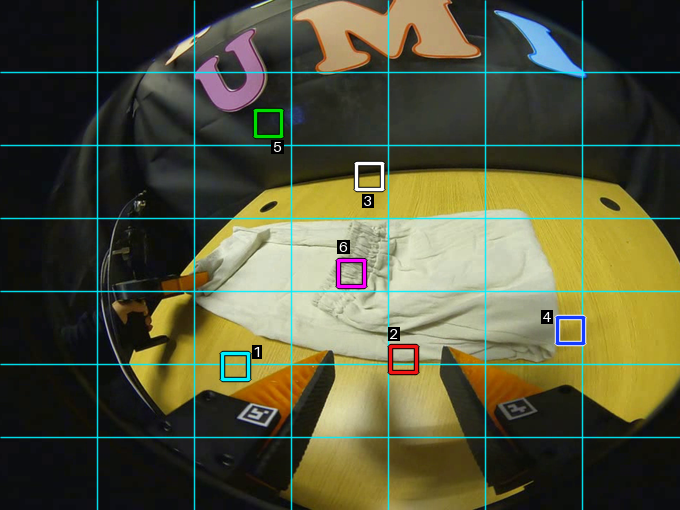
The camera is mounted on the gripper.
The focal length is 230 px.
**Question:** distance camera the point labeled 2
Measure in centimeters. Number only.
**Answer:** 18.7

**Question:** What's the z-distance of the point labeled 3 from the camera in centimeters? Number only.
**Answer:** 56.2

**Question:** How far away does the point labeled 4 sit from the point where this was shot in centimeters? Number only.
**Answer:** 12.9

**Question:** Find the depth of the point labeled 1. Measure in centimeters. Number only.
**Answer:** 24.9

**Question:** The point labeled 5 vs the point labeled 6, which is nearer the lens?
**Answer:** point labeled 6

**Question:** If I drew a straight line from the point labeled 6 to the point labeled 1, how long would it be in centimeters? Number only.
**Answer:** 21.3

